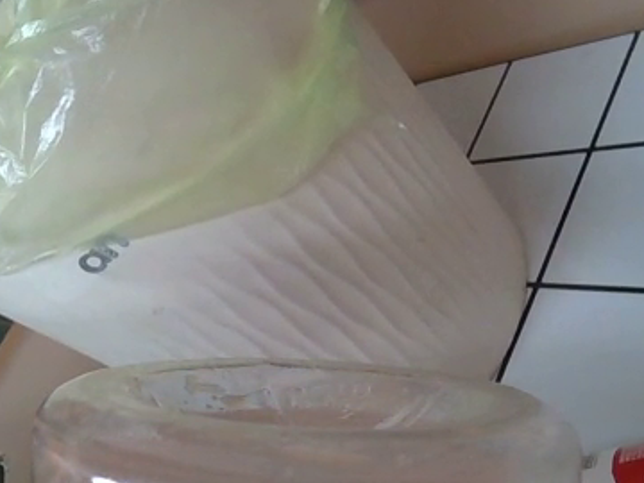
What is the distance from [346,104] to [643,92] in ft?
0.842

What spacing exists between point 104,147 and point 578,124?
0.348 metres

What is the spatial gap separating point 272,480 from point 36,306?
0.271 meters

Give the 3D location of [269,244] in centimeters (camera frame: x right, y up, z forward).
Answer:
(-2.3, -0.2, 30.0)

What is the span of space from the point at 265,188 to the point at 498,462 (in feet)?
0.752

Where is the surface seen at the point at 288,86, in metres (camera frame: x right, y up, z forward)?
(-0.013, 0.058, 0.276)

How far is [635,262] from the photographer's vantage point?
395 millimetres

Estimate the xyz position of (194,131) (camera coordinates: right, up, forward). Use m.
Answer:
(-0.046, 0.039, 0.253)

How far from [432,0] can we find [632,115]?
18.5cm

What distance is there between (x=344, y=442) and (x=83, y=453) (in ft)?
0.080

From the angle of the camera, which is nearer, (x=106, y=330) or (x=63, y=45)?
(x=63, y=45)

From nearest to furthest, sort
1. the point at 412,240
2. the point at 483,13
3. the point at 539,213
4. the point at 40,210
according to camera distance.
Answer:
the point at 40,210 → the point at 412,240 → the point at 539,213 → the point at 483,13

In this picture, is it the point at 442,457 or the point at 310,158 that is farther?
the point at 310,158

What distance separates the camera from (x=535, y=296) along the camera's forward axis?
42.6 cm

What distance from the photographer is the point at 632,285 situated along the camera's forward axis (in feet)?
1.270

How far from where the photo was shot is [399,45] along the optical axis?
0.622 metres

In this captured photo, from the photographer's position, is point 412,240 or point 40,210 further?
point 412,240

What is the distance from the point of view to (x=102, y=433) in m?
0.065

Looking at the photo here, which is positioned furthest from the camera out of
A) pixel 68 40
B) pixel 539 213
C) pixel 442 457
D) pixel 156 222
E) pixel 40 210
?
pixel 539 213

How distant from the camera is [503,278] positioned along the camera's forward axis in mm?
410

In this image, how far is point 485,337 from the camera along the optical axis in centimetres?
40.0

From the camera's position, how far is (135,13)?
22.1 cm

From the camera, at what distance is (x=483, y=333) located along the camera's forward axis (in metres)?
0.398
